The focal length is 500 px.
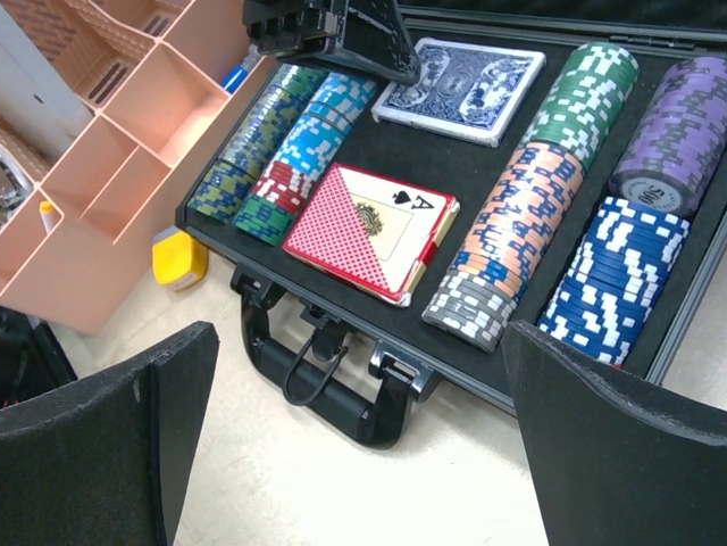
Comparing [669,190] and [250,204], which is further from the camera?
[250,204]

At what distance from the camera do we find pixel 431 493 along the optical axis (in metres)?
0.268

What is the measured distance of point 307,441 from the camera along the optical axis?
0.310m

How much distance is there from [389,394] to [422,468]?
52 mm

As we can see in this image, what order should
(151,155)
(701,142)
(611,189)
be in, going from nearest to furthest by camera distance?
(701,142)
(611,189)
(151,155)

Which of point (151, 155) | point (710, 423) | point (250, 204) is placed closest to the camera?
point (710, 423)

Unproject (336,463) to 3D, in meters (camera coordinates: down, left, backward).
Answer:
(0.115, 0.016, -0.296)

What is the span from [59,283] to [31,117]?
0.186 m

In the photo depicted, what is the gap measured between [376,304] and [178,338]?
15.3 cm

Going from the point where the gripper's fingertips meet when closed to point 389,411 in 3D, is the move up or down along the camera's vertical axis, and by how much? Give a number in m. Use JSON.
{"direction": "down", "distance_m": 0.056}

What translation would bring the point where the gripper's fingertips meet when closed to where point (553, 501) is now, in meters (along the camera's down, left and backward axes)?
(0.034, -0.044, 0.039)

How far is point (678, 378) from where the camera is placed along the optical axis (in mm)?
242

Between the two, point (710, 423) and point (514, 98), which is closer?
point (710, 423)

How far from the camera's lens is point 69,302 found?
1.324 ft

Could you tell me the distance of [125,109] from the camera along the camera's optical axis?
0.425m

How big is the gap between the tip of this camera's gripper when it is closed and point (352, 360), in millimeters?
170

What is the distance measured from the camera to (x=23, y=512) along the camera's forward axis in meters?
0.065

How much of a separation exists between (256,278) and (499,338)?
15.9 centimetres

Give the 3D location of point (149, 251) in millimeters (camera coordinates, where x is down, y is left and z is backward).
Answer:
(-18, 189, -433)

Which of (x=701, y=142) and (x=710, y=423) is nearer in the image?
(x=710, y=423)

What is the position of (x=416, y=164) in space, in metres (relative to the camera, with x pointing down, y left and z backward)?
(-0.065, -0.031, -0.296)

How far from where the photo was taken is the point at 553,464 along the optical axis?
11.0cm

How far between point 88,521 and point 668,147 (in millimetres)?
251

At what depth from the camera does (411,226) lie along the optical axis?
0.885 feet

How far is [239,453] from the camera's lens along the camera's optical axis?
327 millimetres

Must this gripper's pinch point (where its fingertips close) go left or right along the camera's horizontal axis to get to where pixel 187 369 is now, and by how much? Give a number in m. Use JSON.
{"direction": "left", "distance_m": 0.043}

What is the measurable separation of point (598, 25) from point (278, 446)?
31.8 centimetres
